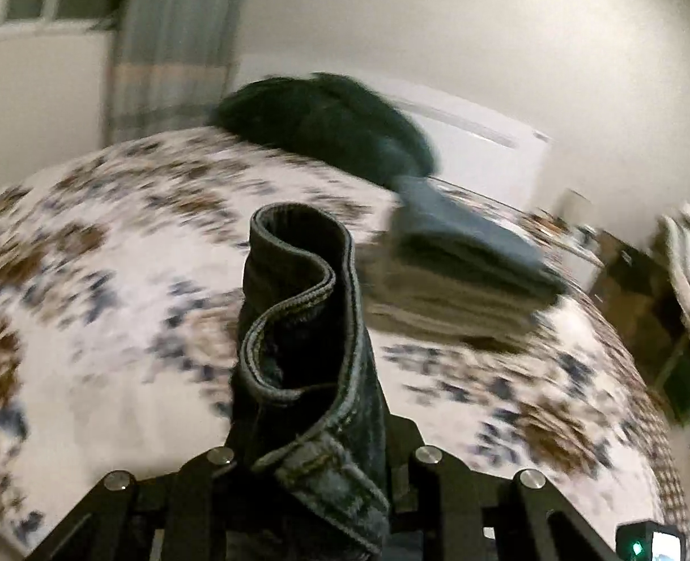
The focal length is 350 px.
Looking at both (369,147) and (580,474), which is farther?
(369,147)

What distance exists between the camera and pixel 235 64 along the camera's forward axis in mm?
1681

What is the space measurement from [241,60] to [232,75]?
0.101 metres

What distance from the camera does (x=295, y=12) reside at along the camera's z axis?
4.972 feet

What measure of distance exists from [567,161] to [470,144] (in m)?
0.639

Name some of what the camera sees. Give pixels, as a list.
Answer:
- floral bedspread (81, 281)

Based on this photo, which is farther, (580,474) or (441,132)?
(441,132)

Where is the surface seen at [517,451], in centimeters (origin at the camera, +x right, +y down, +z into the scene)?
(25.0, 23.6, 40.7)

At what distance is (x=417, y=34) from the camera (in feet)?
4.935

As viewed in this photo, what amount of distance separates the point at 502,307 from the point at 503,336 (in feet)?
0.181

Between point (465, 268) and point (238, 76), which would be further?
point (238, 76)

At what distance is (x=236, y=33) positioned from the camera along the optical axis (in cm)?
157.4

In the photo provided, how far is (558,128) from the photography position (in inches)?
62.38

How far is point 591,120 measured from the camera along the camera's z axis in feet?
4.959

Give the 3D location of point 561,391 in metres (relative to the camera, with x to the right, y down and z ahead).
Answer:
(0.413, 0.201, 0.539)

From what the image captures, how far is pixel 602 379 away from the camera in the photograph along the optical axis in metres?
0.606

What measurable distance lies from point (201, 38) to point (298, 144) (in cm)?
90.7

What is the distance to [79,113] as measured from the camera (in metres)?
0.955
